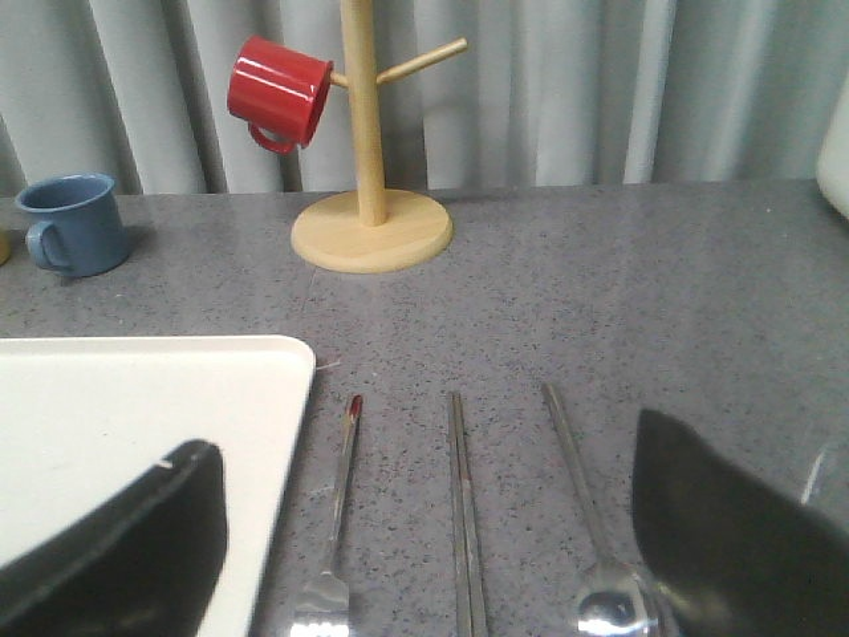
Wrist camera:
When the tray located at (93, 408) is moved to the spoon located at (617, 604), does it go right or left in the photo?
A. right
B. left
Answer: A
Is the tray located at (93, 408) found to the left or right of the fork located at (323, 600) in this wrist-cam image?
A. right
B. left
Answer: B
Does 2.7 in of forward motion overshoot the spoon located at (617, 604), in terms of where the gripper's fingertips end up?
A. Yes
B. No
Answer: B
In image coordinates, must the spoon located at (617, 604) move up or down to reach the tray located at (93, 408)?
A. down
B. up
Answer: B
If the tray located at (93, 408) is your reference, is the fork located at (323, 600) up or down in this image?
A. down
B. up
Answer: A
